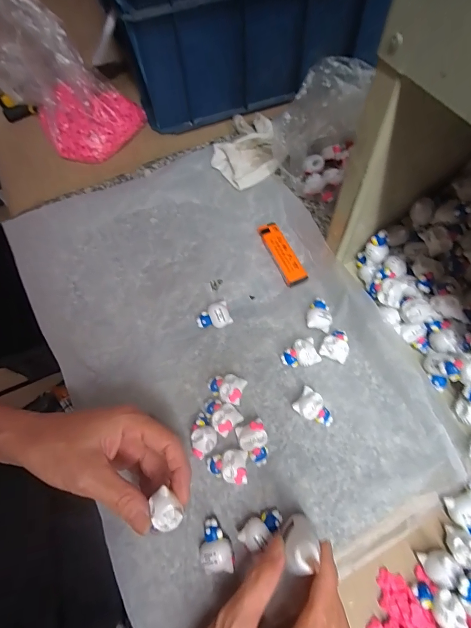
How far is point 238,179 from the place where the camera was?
16.48 inches

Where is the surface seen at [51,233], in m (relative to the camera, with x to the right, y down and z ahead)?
(-0.216, -0.096, 0.406)

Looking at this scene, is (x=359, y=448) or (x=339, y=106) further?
(x=339, y=106)

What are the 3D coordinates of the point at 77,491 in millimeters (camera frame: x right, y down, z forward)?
(-105, 118, 236)

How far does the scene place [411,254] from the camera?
1.093ft

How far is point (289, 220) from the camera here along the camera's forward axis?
40.2 cm

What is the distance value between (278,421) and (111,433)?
147mm

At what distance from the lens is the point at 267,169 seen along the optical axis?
42.7 cm

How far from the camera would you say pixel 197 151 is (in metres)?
0.460

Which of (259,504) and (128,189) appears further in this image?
(128,189)

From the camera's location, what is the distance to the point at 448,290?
303 millimetres

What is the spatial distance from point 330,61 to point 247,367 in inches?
11.45

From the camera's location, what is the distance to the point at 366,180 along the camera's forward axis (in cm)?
25.8

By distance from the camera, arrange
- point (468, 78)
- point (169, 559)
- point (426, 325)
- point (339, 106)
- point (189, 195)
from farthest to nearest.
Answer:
point (189, 195), point (339, 106), point (426, 325), point (169, 559), point (468, 78)

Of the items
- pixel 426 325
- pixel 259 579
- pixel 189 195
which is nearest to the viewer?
pixel 259 579

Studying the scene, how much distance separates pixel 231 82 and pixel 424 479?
562mm

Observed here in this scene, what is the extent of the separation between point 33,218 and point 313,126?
0.340 m

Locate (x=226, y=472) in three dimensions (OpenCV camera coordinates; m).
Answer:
(-0.007, 0.131, 0.292)

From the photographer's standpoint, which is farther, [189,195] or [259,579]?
[189,195]

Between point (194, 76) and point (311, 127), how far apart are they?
0.225 metres

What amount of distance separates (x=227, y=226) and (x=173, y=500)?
287 millimetres

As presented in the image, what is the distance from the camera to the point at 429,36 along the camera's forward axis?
6.46 inches

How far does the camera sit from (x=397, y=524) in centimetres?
28.3
